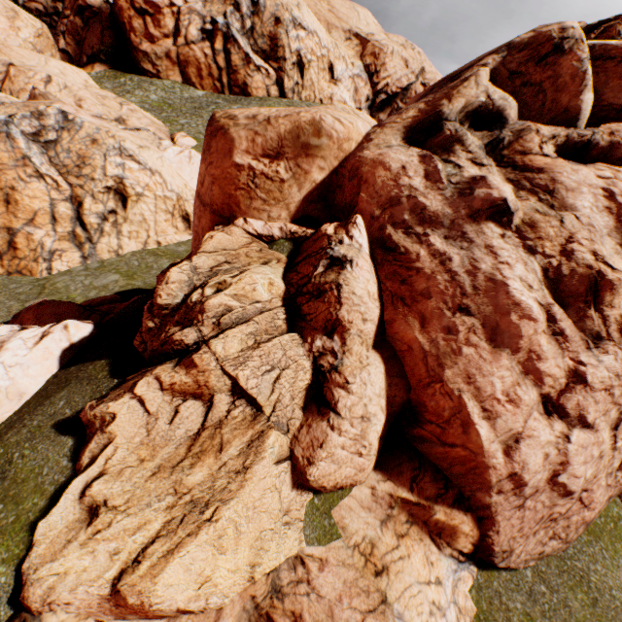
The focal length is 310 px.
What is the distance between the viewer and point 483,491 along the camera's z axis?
208 inches

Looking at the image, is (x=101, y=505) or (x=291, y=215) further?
(x=291, y=215)

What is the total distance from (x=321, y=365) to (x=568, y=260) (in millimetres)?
4975

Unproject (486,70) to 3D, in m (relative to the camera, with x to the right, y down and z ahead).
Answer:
(4.11, -5.63, 7.29)

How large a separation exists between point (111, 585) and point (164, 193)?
68.4ft

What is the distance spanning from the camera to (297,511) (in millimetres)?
5562

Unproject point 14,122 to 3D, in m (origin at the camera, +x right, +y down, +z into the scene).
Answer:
(-15.50, -9.82, 16.23)

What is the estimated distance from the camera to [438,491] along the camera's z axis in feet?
18.6

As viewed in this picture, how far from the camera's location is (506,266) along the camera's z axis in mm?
5789

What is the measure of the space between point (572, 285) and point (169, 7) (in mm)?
64661

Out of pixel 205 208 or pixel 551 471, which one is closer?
pixel 551 471

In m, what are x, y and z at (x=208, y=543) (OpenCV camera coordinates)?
(-1.57, 3.56, 4.76)

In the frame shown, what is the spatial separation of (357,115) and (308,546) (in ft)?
33.2

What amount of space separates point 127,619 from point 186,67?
62.2m

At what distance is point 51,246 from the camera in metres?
16.8

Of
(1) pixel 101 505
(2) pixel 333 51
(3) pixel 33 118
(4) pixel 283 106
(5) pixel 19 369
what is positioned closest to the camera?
(1) pixel 101 505

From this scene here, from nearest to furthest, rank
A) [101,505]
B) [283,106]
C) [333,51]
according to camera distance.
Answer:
[101,505] → [283,106] → [333,51]

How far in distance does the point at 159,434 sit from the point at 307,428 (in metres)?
2.67

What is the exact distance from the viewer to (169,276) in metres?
6.13

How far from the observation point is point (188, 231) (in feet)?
74.5

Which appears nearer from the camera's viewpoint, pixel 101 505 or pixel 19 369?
pixel 101 505

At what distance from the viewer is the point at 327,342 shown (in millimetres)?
6324

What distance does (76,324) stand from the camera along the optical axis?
812cm
